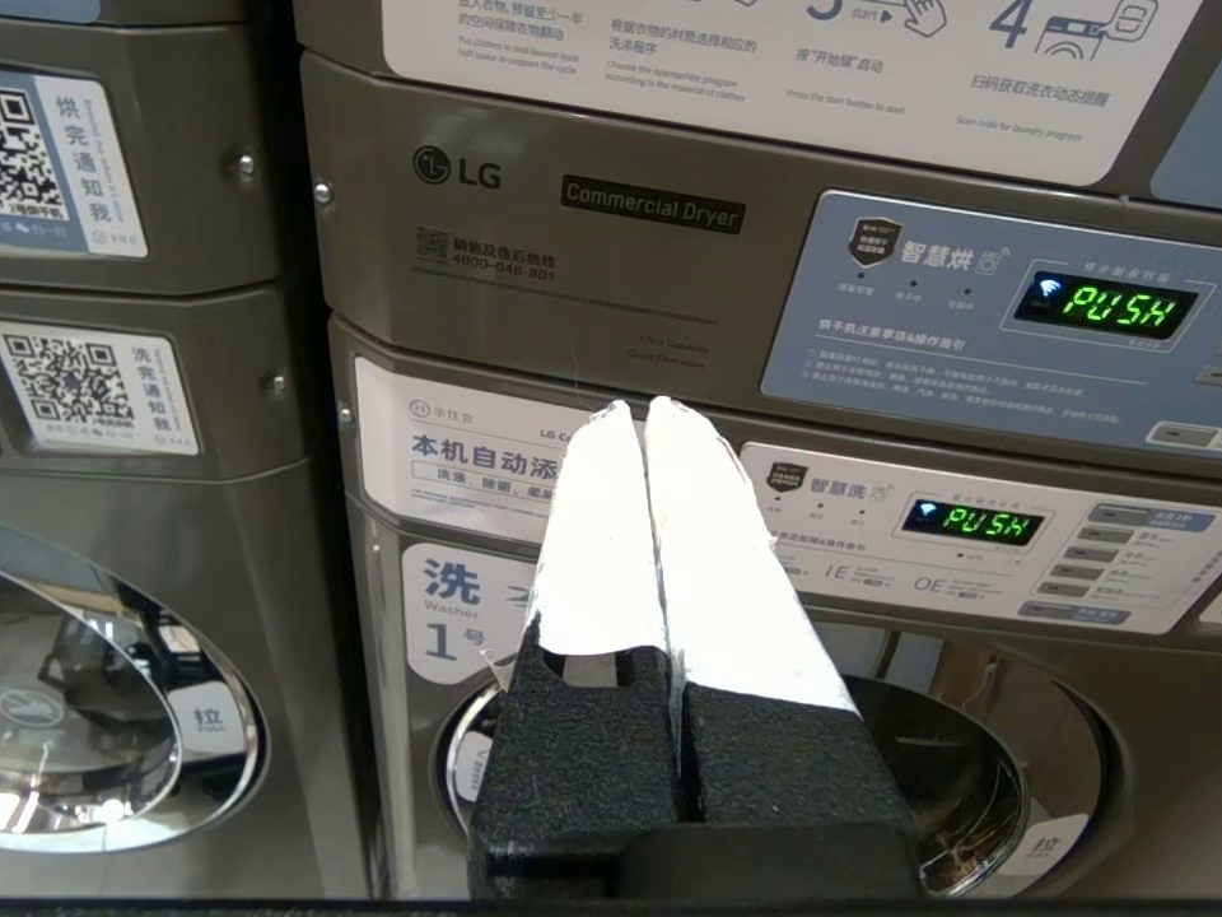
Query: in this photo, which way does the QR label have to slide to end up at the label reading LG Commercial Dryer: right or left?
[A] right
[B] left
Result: A
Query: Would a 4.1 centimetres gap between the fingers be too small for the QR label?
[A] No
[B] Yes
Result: B
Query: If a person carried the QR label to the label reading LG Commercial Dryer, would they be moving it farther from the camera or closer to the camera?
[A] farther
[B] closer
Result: B
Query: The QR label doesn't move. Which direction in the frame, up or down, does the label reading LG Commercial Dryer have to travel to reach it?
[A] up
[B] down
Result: B
